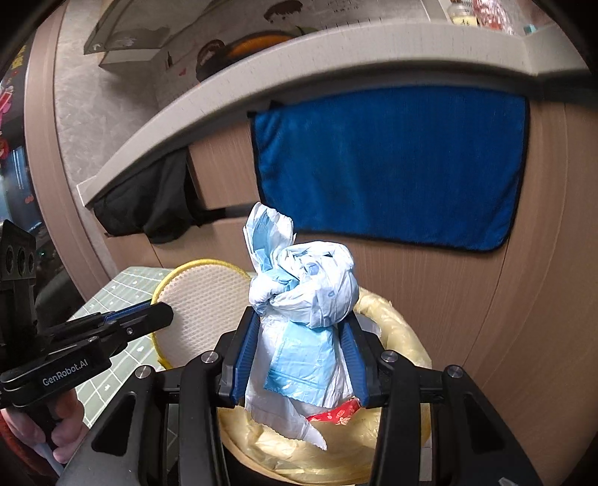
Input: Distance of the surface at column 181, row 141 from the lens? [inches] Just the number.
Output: 13.6
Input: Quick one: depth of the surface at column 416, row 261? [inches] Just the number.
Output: 11.8
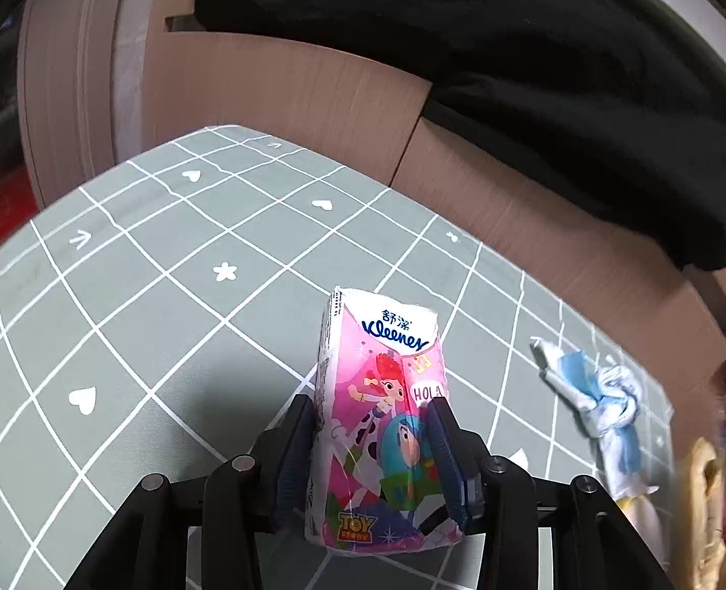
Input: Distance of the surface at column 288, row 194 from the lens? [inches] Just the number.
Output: 8.6
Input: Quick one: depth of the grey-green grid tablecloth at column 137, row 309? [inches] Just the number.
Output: 4.8
